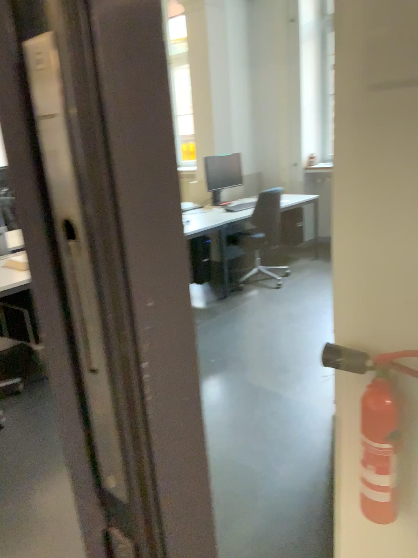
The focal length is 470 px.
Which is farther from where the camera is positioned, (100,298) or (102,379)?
(102,379)

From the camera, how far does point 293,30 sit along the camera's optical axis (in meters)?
2.10

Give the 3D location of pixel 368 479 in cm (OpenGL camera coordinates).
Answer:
(45, -59, -132)

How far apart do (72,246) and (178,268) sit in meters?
0.07

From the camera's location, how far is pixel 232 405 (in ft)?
8.91

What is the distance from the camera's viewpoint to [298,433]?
7.82 ft

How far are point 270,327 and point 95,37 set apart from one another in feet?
8.03

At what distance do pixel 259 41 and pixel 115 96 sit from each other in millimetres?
2174

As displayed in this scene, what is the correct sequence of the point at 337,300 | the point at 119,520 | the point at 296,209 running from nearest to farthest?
1. the point at 119,520
2. the point at 337,300
3. the point at 296,209

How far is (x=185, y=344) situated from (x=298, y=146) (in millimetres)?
2043

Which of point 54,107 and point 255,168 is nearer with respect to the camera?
point 54,107

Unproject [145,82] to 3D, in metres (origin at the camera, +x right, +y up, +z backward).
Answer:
(-0.04, 0.12, -0.28)

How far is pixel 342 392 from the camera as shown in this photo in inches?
51.3

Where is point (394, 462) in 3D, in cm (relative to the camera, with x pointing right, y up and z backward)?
(51, -52, -127)

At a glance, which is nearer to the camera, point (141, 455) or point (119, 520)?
point (141, 455)

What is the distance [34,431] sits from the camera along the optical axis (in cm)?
259

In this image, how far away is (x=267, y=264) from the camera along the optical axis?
2527mm

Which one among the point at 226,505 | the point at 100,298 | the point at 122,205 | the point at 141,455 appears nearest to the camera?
the point at 122,205

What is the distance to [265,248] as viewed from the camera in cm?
251

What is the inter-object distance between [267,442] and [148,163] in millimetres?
2285

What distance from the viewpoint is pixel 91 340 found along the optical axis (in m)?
0.33

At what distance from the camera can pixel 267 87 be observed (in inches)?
87.6

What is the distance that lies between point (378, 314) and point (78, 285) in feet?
3.52
